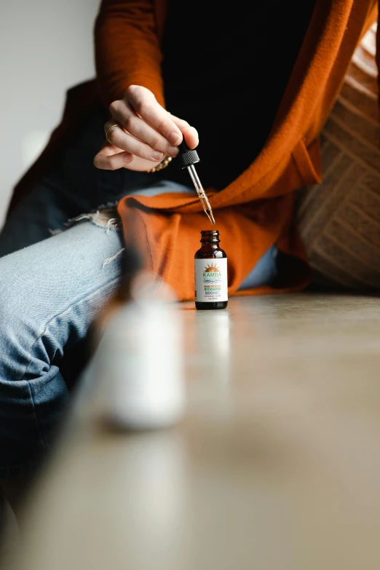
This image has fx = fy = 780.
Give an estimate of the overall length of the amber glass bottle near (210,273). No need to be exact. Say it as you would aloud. Eight centimetres.
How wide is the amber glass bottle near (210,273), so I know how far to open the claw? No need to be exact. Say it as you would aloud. Three centimetres.
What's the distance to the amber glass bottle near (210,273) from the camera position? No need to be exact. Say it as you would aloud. Seventy-seven centimetres.
